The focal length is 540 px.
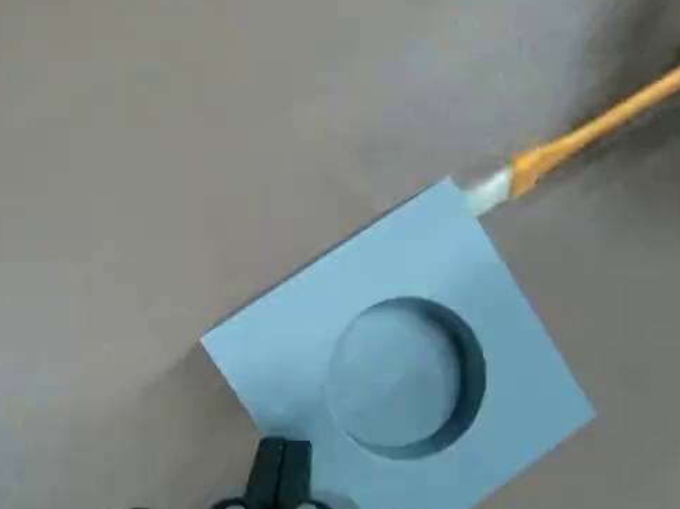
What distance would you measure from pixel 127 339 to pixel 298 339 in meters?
0.105

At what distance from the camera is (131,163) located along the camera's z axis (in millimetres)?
230

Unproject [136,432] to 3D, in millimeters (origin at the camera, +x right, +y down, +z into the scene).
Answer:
(-88, 77, 225)

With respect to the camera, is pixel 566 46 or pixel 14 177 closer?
pixel 14 177

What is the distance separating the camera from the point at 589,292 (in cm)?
25.8

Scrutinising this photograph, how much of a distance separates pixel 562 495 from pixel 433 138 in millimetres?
178

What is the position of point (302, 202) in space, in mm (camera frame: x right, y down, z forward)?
(-17, -22, 240)

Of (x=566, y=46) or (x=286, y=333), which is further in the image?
(x=566, y=46)

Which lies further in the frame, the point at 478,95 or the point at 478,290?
the point at 478,95

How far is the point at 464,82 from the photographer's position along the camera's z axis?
0.253 metres

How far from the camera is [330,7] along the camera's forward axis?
24.6 centimetres

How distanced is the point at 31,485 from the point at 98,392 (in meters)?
0.049

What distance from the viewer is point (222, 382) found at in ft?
0.760

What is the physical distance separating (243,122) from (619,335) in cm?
20.0

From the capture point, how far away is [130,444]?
225mm

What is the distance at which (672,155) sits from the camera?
0.266 m

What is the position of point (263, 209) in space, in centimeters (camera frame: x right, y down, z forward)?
(-3.4, -1.9, 23.7)

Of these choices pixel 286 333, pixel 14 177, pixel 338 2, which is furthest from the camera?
pixel 338 2

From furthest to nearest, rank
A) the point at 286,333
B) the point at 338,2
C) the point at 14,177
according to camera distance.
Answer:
the point at 338,2
the point at 14,177
the point at 286,333

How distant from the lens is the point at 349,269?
0.161 metres

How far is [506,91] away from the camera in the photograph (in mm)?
256

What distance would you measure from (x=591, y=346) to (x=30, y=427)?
0.835 ft

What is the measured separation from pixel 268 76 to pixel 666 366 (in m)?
0.230
